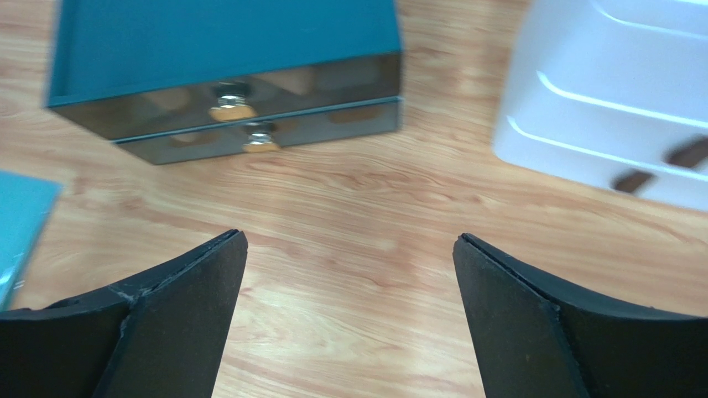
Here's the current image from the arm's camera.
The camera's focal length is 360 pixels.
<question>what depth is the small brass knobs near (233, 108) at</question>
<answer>13.2 in</answer>
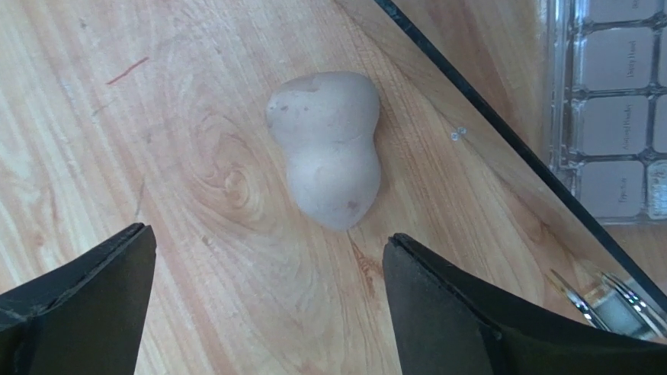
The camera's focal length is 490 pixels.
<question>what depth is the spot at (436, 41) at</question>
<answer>7.2 in</answer>
